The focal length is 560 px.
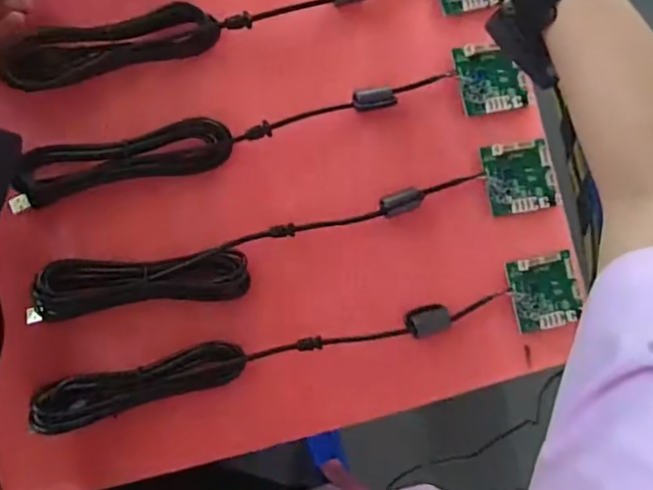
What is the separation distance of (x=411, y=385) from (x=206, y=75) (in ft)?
0.931

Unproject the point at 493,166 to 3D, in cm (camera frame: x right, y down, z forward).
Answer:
(13.5, -6.3, 45.6)

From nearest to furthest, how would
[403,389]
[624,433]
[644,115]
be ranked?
[624,433] → [644,115] → [403,389]

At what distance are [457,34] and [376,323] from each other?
0.799 feet

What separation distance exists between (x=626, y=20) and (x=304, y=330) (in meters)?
0.299

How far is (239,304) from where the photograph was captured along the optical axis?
1.402ft

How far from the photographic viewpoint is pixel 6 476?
40.7cm

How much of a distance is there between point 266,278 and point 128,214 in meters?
0.112

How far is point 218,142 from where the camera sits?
42.0 cm

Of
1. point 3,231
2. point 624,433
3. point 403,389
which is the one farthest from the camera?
point 403,389

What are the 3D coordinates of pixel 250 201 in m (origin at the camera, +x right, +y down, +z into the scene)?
(-0.058, -0.033, 0.426)

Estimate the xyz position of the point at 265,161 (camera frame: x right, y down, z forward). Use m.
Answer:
(-0.046, -0.062, 0.423)

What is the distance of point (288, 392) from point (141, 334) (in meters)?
0.117

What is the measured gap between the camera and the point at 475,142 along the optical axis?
457 millimetres

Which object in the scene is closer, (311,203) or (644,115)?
(644,115)

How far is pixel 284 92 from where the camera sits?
0.434 meters

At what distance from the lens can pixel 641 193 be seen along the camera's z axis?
34.5 cm

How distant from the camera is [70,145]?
1.291 ft

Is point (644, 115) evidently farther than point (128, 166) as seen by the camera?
No

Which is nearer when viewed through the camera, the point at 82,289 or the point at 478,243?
the point at 82,289

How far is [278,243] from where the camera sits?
0.435 meters

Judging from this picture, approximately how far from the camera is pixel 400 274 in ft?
1.454

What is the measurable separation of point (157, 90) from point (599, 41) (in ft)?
0.996
